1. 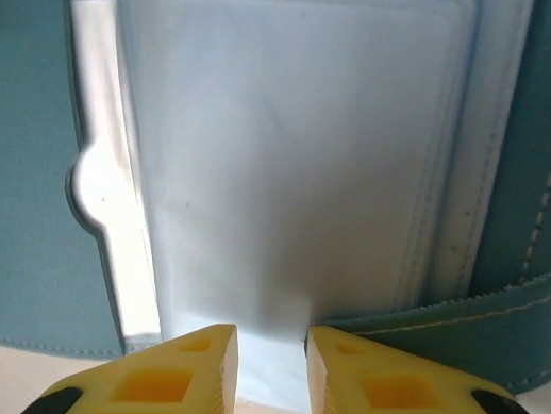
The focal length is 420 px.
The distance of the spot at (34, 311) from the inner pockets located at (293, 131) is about 10.0 centimeters.
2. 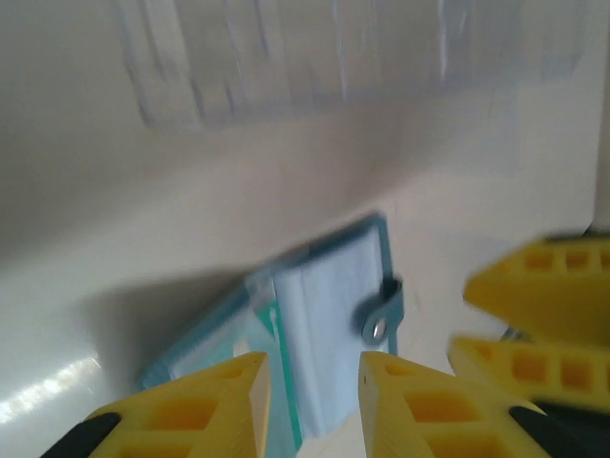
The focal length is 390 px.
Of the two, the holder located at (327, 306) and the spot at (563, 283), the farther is the holder located at (327, 306).
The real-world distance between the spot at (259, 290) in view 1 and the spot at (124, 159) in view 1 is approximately 4.4 centimeters.
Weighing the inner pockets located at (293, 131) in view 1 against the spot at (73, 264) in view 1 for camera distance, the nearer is the inner pockets located at (293, 131) in view 1.
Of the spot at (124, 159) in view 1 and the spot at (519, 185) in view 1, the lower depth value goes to the spot at (519, 185) in view 1.
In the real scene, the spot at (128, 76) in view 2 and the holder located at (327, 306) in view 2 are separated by 13.3 centimeters, point to point.
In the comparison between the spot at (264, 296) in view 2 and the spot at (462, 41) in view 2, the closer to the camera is the spot at (264, 296) in view 2.
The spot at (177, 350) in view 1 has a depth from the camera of 7.7 centimeters.
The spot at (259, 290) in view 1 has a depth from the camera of 9.2 centimeters.
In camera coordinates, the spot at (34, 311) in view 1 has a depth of 12.4 centimeters.
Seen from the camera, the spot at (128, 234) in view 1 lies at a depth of 10.6 centimeters.
